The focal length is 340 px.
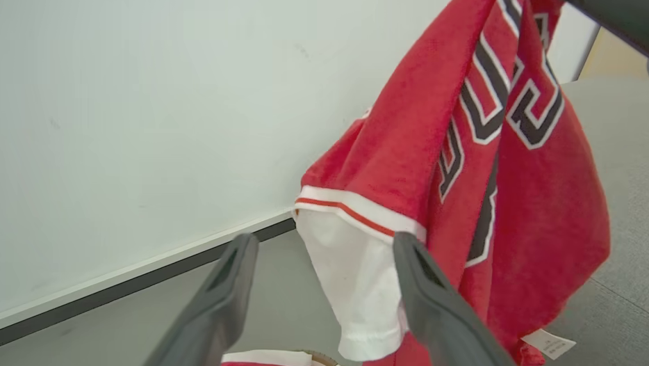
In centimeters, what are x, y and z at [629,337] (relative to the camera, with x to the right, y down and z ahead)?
(31.6, 15.8, 32.8)

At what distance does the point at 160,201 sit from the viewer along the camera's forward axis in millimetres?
644

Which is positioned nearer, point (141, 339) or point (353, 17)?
point (141, 339)

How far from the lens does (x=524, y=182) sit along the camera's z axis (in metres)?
0.20

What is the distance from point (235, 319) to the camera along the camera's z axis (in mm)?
84

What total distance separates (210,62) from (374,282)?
52.6cm

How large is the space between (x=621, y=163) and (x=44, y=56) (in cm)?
83.3

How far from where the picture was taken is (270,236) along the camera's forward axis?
83.5 centimetres

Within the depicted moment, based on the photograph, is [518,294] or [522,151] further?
[518,294]

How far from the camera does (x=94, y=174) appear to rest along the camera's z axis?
555 millimetres

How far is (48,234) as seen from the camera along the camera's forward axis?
1.805ft

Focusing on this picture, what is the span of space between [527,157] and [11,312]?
0.81 metres

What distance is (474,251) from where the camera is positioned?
0.17 metres

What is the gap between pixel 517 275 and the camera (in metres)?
0.23

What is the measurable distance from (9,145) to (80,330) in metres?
0.37

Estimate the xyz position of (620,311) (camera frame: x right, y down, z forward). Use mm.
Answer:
(312, 134, 340)

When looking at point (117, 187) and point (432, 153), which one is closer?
point (432, 153)
